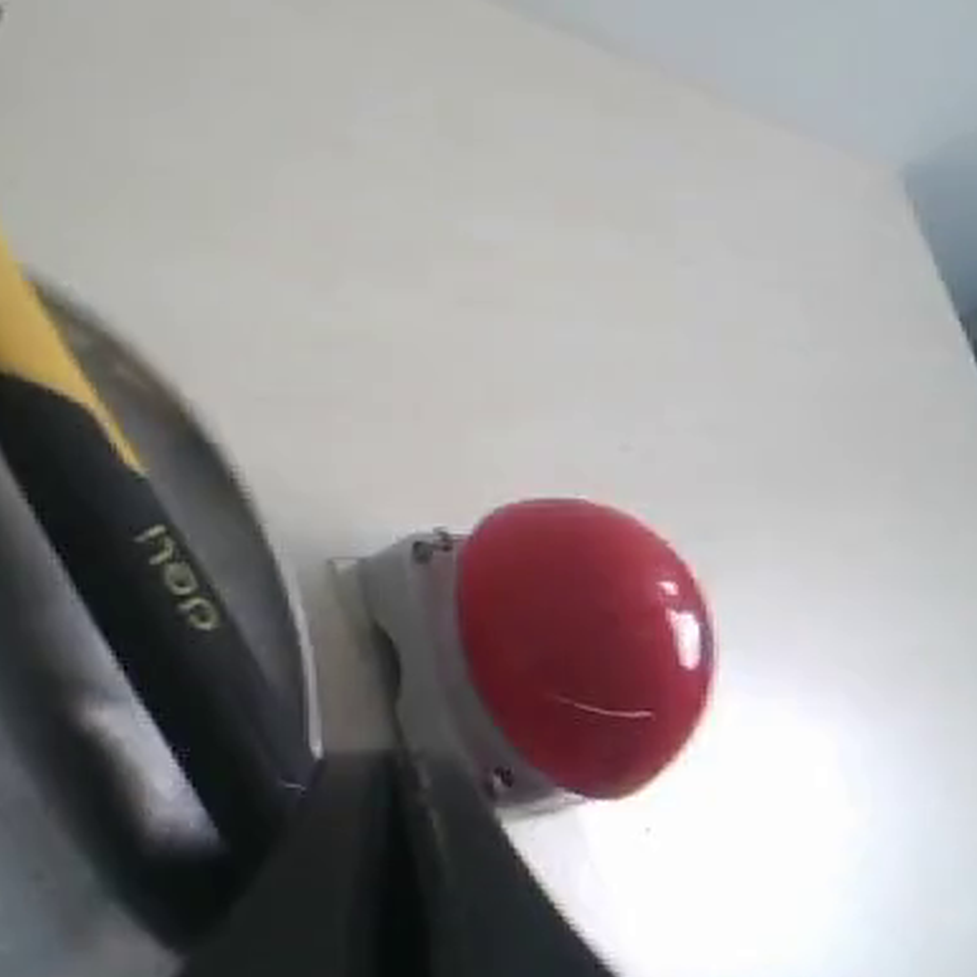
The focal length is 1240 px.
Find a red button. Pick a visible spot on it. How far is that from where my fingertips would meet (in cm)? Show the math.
Where the fingertips would meet: pixel (405, 839), depth: about 12.0 cm
Red button: pixel (585, 634), depth: about 32.9 cm
Ahead = object depth - fingertip depth = 32.9 - 12.0 = 20.9 cm
Right of the fingertips: about 5.1 cm
Down from the fingertips: about 0.1 cm
Distance = sqrt(ahead^2 + right^2 + down^2) = sqrt(20.9^2 + 5.1^2 + 0.1^2) = 21.5 cm
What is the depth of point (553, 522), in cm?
34.5
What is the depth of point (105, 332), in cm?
31.0
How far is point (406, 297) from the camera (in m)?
0.433
